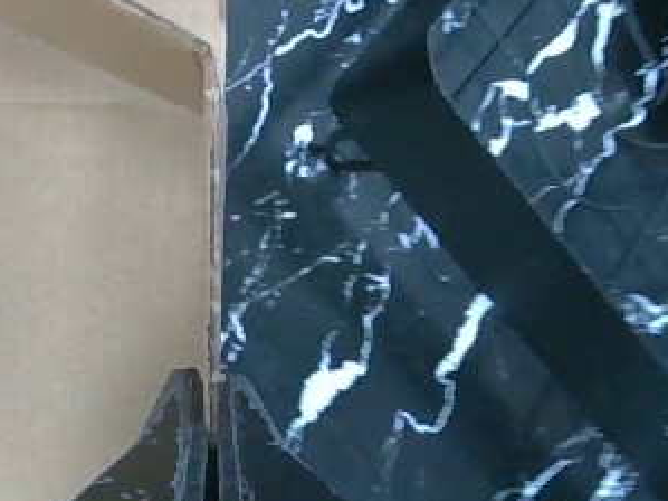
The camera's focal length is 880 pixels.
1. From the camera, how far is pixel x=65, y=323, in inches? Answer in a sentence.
The range from the camera to pixel x=65, y=323 is 6.4 inches.
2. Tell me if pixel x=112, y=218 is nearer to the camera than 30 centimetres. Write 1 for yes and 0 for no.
1
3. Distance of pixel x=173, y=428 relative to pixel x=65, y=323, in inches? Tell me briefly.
Straight-line distance, pixel x=65, y=323 to pixel x=173, y=428: 2.4 inches.
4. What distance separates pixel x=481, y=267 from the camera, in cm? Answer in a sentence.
Measured from the camera, pixel x=481, y=267 is 28.9 centimetres away.
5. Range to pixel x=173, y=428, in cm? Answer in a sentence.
The camera sees pixel x=173, y=428 at a depth of 11.0 centimetres.
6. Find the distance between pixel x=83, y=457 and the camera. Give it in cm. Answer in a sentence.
Looking through the camera, pixel x=83, y=457 is about 15.9 centimetres away.
